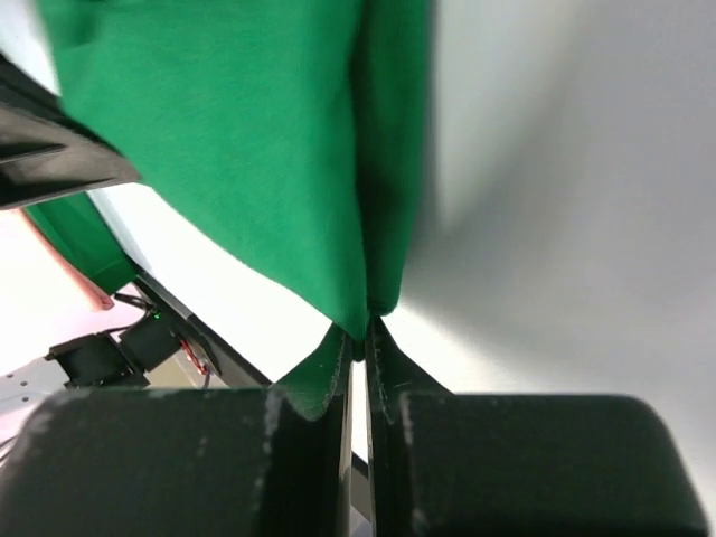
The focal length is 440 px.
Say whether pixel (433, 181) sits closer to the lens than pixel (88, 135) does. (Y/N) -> Y
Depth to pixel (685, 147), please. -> 9 cm
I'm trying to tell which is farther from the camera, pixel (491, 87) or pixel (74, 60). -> pixel (74, 60)
